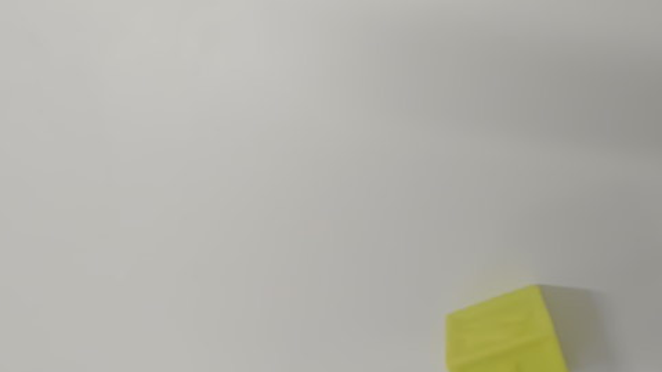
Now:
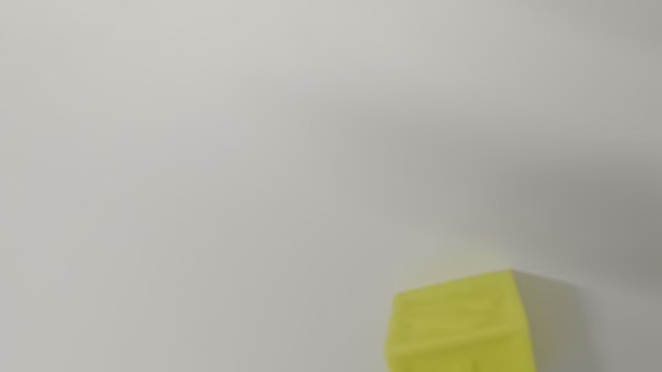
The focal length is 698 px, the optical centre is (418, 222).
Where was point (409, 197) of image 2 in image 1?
[448, 237]
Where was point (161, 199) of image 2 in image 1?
[254, 264]
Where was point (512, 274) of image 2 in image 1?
[538, 288]
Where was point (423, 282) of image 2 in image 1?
[468, 303]
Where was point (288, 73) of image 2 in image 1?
[342, 155]
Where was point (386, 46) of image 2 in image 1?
[415, 124]
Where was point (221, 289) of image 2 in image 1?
[308, 328]
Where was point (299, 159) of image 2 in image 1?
[358, 219]
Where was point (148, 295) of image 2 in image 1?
[252, 339]
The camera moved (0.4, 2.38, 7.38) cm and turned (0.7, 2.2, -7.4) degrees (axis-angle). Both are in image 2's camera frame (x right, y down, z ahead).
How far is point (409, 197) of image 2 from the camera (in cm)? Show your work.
Match in image 1: (448, 237)
Lens distortion: small
Corrected for the turn = (448, 237) rotated by (-0.7, -2.2, 7.4) degrees = (419, 248)
Shift in y = 248 - 197 = 51 px
Pixels from centre = 248 - 222 = 26 px
Depth = (focal length * move down - pixels from centre * move ahead) / shift = (698 * 2.38 - 26 * 7.38) / 51 = (1661.24 - 191.88) / 51 = 1469.36 / 51 = 28.8 cm
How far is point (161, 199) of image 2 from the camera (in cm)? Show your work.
Match in image 1: (254, 264)
Lens distortion: small
Corrected for the turn = (254, 264) rotated by (-0.7, -2.2, 7.4) degrees = (221, 250)
Shift in x = 221 - 161 = 60 px
Pixels from centre = 221 - 418 = -197 px
Depth = (focal length * move right - pixels from centre * move ahead) / shift = (698 * 0.4 - (-197) * 7.38) / 60 = (279.2 - (-1453.86)) / 60 = 1733.06 / 60 = 28.9 cm
